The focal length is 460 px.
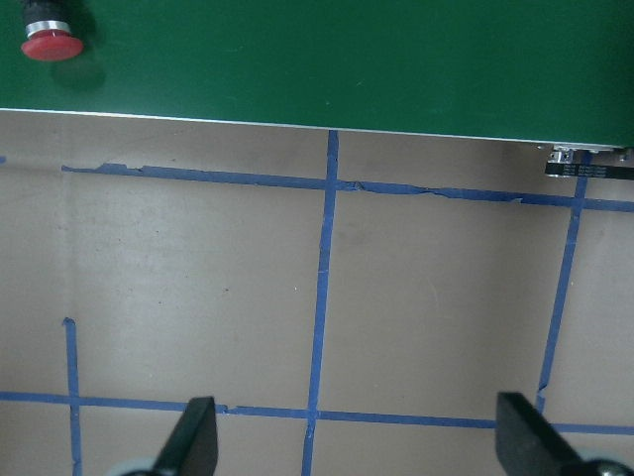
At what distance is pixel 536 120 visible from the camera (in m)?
0.35

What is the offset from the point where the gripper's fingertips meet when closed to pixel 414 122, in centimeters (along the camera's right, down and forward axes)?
(6.1, -14.6, 19.1)

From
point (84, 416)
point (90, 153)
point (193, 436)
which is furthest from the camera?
point (84, 416)

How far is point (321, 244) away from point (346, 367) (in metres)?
0.13

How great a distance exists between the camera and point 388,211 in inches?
17.36

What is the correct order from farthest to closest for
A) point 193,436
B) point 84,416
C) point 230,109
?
point 84,416 → point 230,109 → point 193,436

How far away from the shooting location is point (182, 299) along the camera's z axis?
1.497ft

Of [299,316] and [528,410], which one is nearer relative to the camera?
[528,410]

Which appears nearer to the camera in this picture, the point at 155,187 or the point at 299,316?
the point at 155,187

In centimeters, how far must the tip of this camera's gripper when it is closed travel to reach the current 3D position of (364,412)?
34.9

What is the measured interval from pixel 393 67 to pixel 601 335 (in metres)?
0.35

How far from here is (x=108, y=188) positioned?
43.2cm

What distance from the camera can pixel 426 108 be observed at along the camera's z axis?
0.35 m

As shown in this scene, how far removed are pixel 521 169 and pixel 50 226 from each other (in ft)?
1.48

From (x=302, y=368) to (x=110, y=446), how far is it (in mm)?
224

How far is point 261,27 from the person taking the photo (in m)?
0.34

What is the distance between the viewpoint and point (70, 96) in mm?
343

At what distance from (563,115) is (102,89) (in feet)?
1.15

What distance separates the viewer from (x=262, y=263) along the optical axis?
1.476 ft

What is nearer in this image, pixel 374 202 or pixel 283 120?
pixel 283 120

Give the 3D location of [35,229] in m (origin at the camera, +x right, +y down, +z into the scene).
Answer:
(-0.271, -0.008, 0.439)

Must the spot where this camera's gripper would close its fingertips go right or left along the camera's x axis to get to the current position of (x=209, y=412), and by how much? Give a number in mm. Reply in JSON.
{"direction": "left", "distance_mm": 44}

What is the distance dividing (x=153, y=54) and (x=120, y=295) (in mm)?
235

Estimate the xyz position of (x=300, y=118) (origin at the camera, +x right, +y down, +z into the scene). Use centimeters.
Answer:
(-1.4, -9.0, 34.9)

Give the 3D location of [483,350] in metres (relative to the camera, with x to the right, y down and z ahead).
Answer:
(0.169, 0.115, 0.472)

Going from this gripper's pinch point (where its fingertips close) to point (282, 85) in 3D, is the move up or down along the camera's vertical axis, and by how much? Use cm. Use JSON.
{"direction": "up", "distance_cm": 17.2}

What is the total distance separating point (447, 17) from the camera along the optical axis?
340 mm
